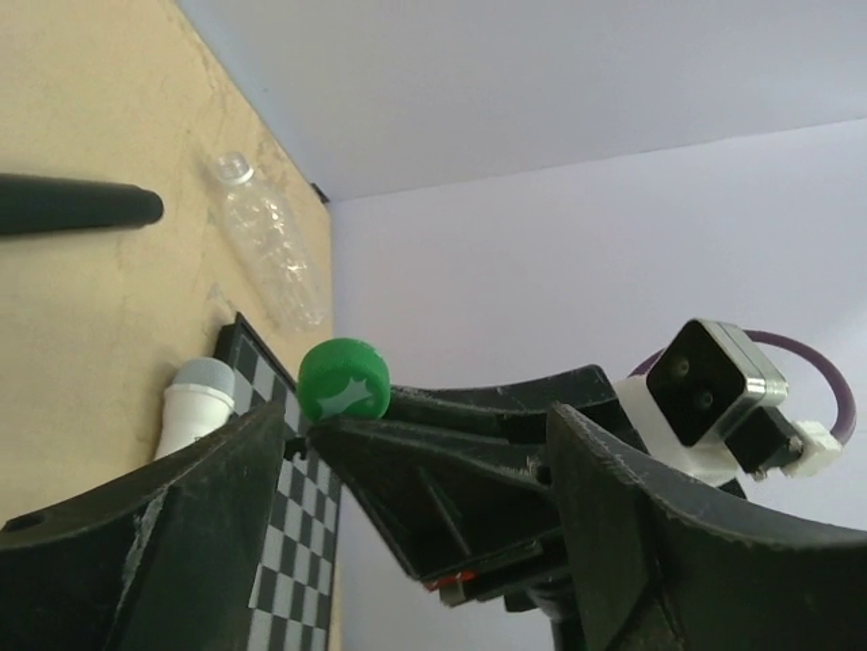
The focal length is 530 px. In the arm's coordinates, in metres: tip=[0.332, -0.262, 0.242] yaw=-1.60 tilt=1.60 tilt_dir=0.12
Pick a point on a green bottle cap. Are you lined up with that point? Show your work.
Green bottle cap: at (344, 379)
Spot straight below the gripper: left of the image
Gap right in the image ≈ -0.005 m, after correcting for the viewing angle (in raw pixels, the point is right of the landing spot)
Gap up in the image ≈ 0.014 m
Image right, in the arm's axes = (cos(yaw), sin(yaw)) = (cos(-1.60), sin(-1.60)) = (-0.029, -1.000)
Image up, in the arm's axes = (-sin(yaw), cos(yaw)) = (1.000, -0.029)
Move = gap right × image right + gap up × image up = -0.005 × (-0.029, -1.000) + 0.014 × (1.000, -0.029) = (0.014, 0.005) m
New position = tip + move = (0.332, -0.262) + (0.014, 0.005) = (0.346, -0.257) m
Length of the move = √(0.014² + 0.005²) = 0.015 m
Lined up (within 0.02 m)? 0.015 < 0.02, so yes
